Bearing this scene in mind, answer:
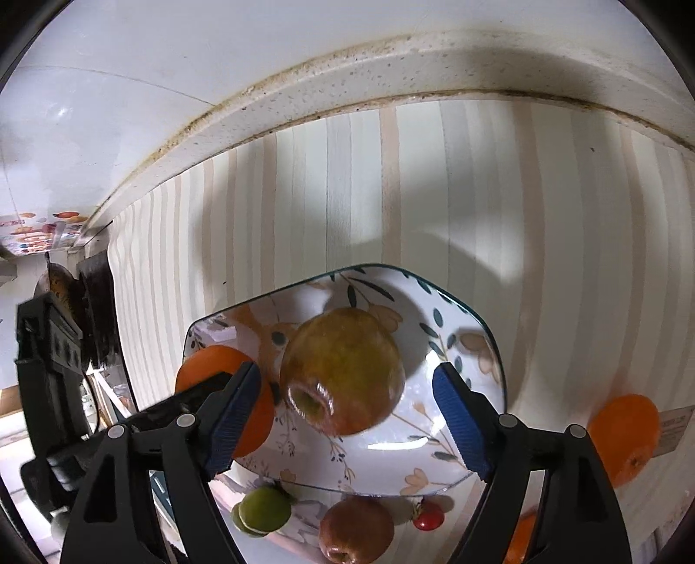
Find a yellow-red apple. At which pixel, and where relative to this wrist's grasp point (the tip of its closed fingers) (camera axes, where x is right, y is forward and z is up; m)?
(343, 373), offset (-0.002, -0.019, 0.003)

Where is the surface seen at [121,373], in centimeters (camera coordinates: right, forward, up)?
(-52.5, 44.8, -18.4)

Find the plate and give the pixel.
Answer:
(478, 330)

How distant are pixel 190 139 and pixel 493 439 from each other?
10.74 inches

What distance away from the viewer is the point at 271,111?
0.508ft

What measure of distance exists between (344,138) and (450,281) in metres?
0.115

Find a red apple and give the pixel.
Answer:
(356, 534)

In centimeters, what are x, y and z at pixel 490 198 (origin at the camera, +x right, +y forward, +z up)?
(8.0, 12.7, 5.4)

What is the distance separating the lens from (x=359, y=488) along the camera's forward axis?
16.2 cm

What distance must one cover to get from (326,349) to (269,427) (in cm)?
11.2

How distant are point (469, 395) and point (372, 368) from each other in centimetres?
4.4

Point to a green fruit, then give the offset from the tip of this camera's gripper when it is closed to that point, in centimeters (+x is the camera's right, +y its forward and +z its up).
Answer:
(265, 508), offset (-8.6, 8.0, -18.9)

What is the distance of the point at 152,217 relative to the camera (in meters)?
0.280

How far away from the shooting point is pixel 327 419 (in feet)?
0.373

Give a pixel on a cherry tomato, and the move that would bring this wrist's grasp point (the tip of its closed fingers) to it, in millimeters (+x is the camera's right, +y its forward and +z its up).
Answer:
[428, 519], offset (63, 19, -138)

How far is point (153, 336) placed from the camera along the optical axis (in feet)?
1.039

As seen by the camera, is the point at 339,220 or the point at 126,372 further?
the point at 126,372

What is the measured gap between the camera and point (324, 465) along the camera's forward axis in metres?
0.187

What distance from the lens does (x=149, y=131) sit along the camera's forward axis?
15.4 centimetres

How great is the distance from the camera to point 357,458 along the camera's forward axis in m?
0.177

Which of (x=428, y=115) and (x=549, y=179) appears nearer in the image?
(x=549, y=179)

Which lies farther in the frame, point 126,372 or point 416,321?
point 126,372
